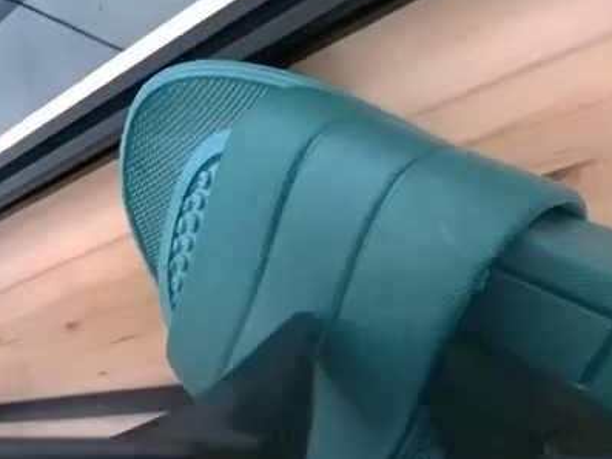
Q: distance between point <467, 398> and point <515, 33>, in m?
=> About 0.101 metres, straight-line.
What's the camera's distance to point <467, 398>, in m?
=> It's about 0.079 metres away.
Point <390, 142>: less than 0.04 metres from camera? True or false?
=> false
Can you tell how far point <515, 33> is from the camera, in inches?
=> Roughly 5.2 inches.
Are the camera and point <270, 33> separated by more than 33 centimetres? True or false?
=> false
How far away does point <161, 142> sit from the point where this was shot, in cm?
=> Looks like 14.0 centimetres.
